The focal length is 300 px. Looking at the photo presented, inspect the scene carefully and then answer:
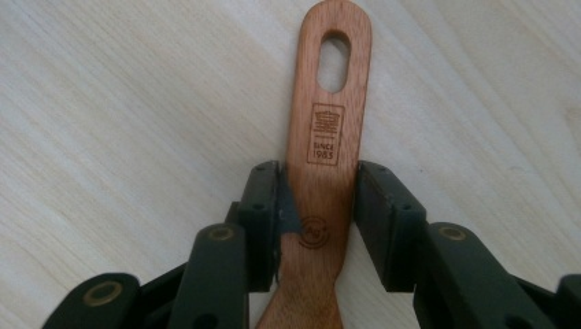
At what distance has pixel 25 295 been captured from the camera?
0.394ft

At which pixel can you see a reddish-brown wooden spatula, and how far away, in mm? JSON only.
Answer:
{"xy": [326, 165], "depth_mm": 105}

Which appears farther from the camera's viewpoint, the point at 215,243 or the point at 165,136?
the point at 165,136

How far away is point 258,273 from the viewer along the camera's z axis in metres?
0.072

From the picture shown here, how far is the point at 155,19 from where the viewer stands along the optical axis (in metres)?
0.108

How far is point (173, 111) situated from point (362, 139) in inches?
2.86

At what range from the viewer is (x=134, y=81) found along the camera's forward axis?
0.363 ft

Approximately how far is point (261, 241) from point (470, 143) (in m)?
0.093

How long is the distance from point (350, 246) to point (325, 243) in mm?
27

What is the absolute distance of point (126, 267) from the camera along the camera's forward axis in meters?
0.119

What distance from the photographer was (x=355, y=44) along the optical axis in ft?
0.338

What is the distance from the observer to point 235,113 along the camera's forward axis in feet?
0.370

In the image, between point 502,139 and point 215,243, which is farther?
point 502,139

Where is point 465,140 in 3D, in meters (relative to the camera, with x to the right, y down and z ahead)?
(0.068, -0.009, 0.115)

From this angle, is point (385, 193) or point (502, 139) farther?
point (502, 139)

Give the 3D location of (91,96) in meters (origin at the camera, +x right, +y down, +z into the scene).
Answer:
(-0.075, -0.025, 0.111)

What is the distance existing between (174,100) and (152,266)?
66 mm

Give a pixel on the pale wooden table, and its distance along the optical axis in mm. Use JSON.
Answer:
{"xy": [125, 103], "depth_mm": 112}

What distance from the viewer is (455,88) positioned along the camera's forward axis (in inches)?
4.44
